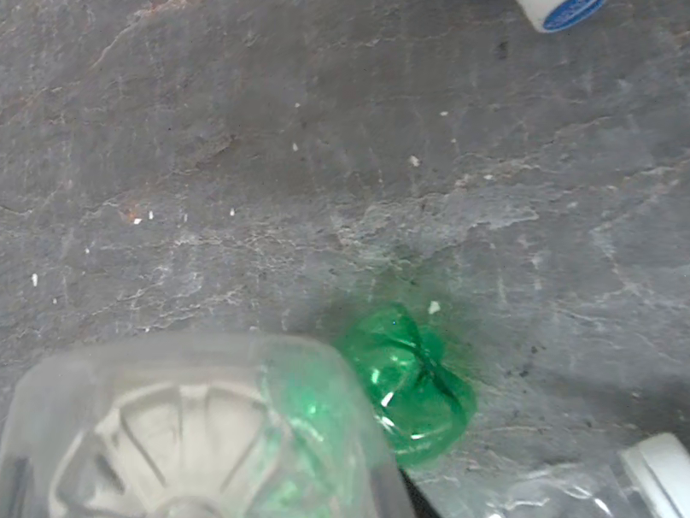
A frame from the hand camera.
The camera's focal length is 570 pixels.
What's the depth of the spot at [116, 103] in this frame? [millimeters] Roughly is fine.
About 416 mm.

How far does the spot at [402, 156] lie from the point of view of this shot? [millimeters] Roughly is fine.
About 317 mm.

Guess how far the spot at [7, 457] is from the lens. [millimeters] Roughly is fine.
About 80 mm.

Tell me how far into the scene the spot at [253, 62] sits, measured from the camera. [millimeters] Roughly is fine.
About 360 mm.

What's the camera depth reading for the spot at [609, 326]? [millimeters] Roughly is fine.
About 280 mm.

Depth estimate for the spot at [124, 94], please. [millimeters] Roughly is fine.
About 411 mm.

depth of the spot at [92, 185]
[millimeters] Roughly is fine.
About 423 mm.

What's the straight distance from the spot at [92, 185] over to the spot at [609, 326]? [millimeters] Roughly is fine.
About 344 mm.

